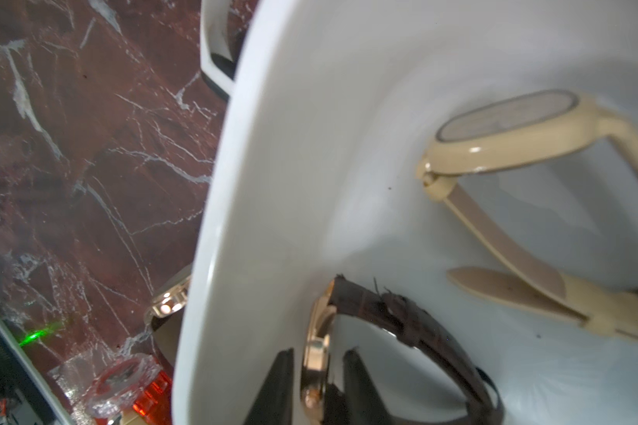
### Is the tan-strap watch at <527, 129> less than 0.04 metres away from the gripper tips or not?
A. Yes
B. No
B. No

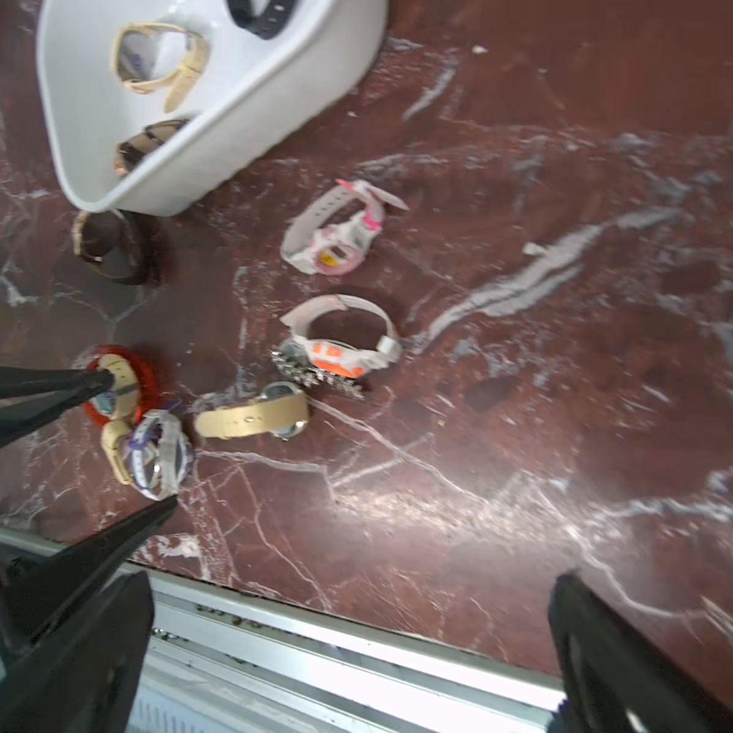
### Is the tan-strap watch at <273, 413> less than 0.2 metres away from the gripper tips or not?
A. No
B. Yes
B. Yes

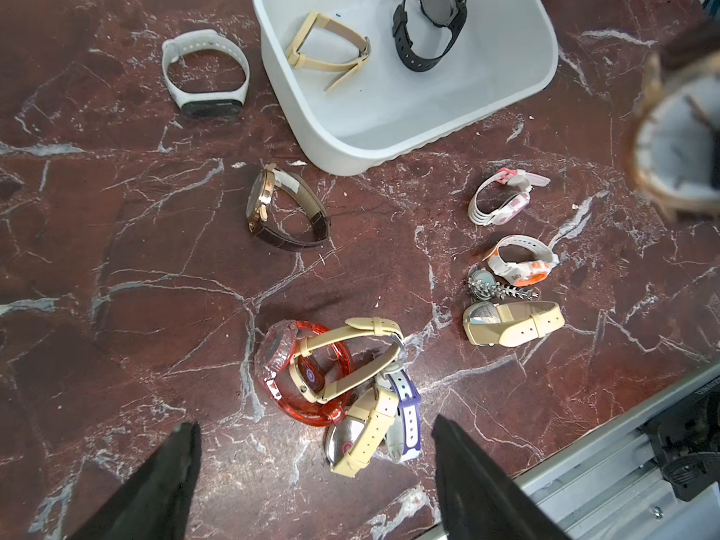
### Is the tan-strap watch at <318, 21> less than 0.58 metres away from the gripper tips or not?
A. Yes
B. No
A. Yes

